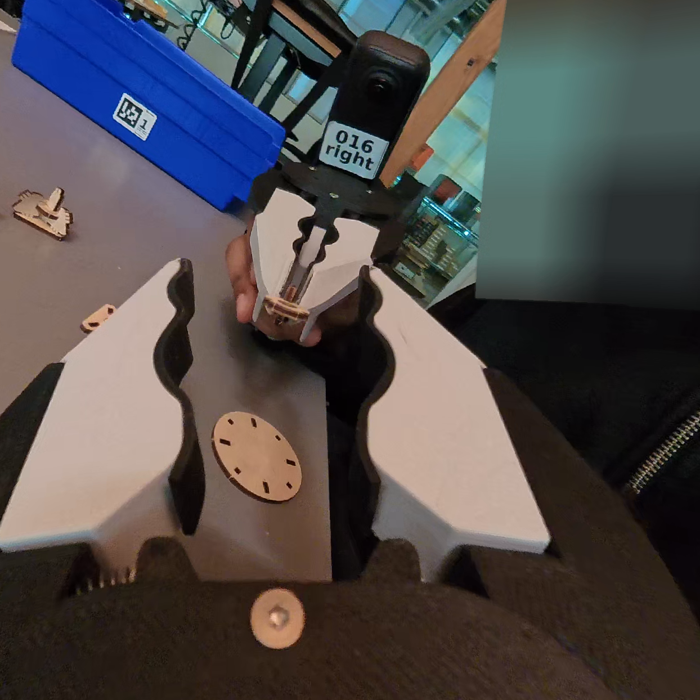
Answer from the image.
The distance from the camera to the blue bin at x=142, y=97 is 0.419 meters.
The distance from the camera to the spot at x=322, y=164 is 0.293 meters.
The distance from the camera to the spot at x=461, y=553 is 0.068 meters.
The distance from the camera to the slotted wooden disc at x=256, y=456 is 0.228 meters.
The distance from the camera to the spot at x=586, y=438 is 0.259 meters.
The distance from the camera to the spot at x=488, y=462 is 0.078 meters.
